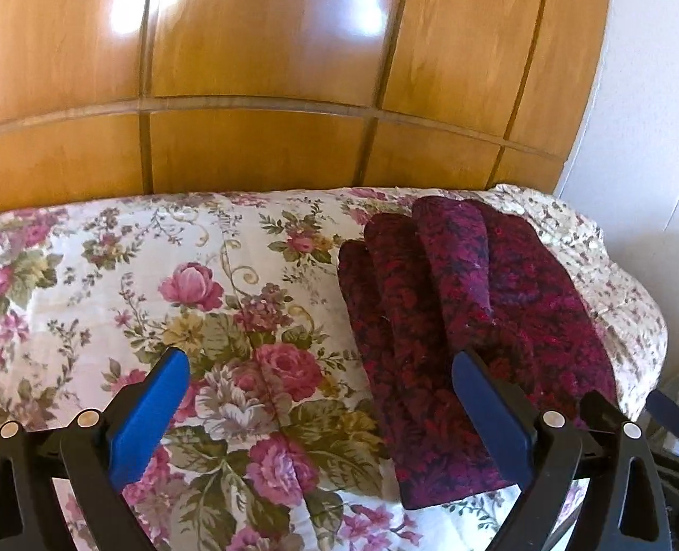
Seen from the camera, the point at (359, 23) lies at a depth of 37.8 centimeters.
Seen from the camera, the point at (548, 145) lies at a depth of 71.7 centimeters.
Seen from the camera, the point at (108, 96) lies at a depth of 31.4 centimeters.
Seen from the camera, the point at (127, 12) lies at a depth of 25.0 centimeters.
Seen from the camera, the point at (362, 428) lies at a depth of 23.3 centimeters.
